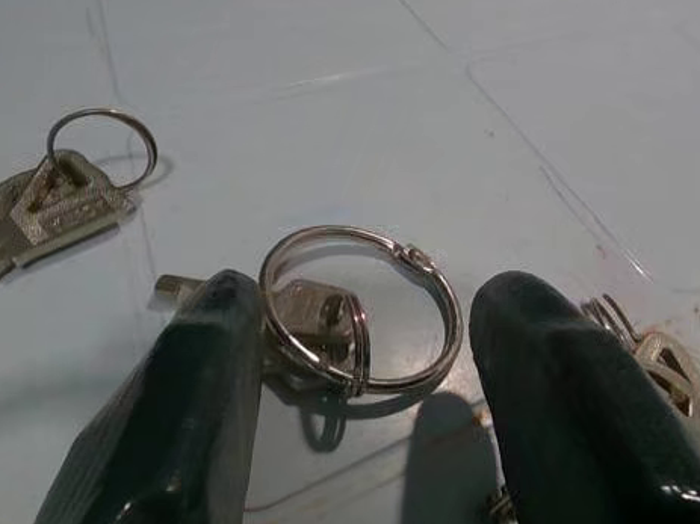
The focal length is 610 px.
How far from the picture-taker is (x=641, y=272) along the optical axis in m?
0.151

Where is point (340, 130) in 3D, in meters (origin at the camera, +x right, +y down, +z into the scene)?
(-0.003, -0.038, 0.175)

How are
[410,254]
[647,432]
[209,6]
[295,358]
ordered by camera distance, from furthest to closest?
1. [209,6]
2. [410,254]
3. [295,358]
4. [647,432]

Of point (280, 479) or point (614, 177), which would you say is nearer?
point (280, 479)

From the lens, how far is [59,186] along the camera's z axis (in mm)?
137

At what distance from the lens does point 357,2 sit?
243 millimetres

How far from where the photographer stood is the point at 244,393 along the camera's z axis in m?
0.087

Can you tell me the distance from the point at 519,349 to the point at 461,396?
0.033 m

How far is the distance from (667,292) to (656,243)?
0.058 ft

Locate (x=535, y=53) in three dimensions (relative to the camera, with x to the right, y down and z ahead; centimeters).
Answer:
(7.0, -7.8, 23.1)

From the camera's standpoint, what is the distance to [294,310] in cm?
12.1

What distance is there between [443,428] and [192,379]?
0.191 feet

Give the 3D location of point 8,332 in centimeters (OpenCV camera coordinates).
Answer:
(-6.5, 1.4, 11.4)

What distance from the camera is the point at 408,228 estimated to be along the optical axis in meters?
0.148

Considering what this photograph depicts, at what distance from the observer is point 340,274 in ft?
0.439

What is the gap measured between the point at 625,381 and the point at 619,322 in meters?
0.075

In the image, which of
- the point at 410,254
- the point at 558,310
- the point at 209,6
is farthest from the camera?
the point at 209,6

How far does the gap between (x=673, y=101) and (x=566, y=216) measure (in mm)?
92

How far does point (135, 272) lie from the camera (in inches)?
5.02

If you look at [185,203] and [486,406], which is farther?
[185,203]

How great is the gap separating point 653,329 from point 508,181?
2.15 inches

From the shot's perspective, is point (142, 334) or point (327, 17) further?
point (327, 17)

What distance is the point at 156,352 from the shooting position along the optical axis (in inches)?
3.02
